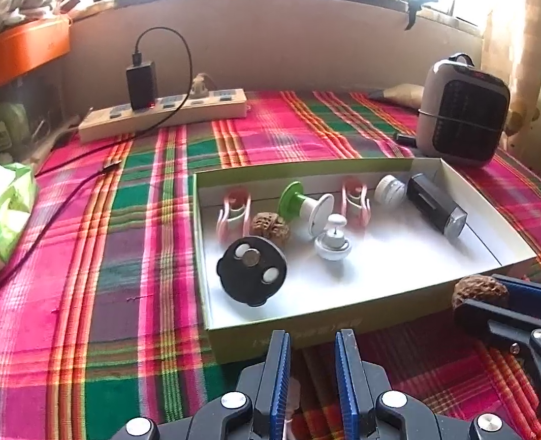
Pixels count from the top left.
**Work out how far point 494,292 is from the camera's viewpoint.**
4.8 inches

**Compute the norm of the vector from point 322,44 to the green-and-white spool @ 306,206.**
18.2 inches

**More than 8.5 inches between the camera and point 430,12? (yes/no)**
yes

**Which one is farther, camera-wise: the black disc @ 252,270 or the shallow green box @ 260,333?**
the black disc

**How far is the green-and-white spool @ 306,206 from where the picture was taken?**
8.9 inches

